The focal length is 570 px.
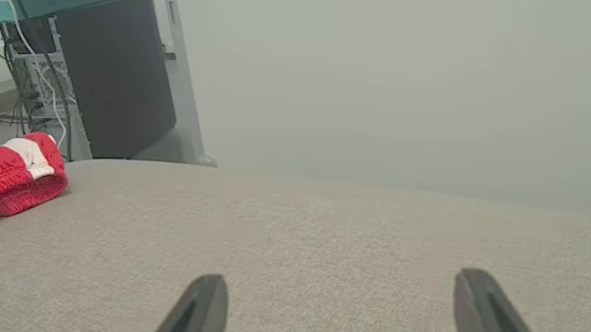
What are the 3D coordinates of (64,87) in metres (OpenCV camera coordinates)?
(-0.607, -0.201, 1.574)

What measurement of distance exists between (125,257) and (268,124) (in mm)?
542

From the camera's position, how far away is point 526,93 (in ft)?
2.35

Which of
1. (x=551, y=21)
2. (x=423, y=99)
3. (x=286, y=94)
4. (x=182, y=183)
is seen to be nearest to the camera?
(x=182, y=183)

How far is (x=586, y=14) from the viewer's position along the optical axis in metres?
0.65

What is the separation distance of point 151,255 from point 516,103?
51.5 cm

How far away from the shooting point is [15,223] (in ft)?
1.70

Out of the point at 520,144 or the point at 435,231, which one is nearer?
the point at 435,231

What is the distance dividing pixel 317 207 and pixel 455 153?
0.38 metres

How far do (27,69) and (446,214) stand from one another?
139.9 centimetres

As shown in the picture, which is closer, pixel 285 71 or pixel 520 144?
pixel 520 144

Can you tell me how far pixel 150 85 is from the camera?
6.286 feet

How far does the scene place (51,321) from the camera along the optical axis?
0.36 metres

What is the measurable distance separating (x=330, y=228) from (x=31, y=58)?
4.255 ft

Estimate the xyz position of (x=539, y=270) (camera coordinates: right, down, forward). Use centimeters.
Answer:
(15.3, 6.5, 34.2)

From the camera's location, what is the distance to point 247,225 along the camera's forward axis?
45.3 cm

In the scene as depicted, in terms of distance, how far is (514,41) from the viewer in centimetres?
70.5

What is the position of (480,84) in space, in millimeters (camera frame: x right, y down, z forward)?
(240, -106, 742)

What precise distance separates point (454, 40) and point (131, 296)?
1.791ft

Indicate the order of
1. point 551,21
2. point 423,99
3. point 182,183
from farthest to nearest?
point 423,99 > point 551,21 > point 182,183

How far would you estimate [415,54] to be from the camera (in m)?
0.78

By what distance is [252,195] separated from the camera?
0.52 meters

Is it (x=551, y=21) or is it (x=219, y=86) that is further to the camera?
(x=219, y=86)
